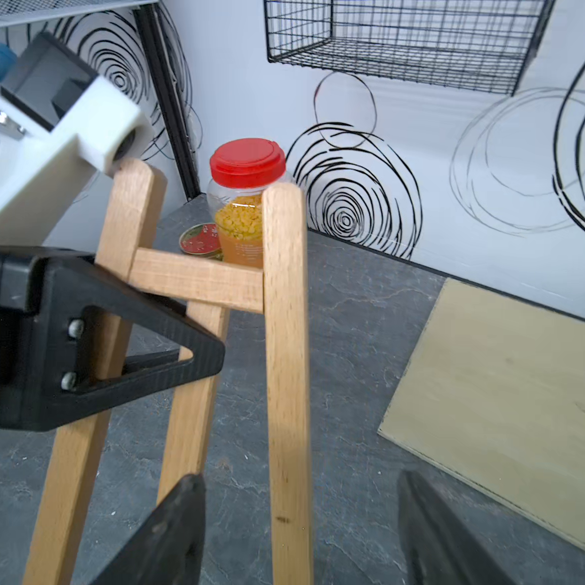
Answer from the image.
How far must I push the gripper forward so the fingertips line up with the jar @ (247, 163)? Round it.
That'd be 42 centimetres.
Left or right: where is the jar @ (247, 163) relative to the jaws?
Confirmed: left.
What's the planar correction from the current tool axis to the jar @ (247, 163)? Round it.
Shift 8 centimetres to the left and 4 centimetres up.
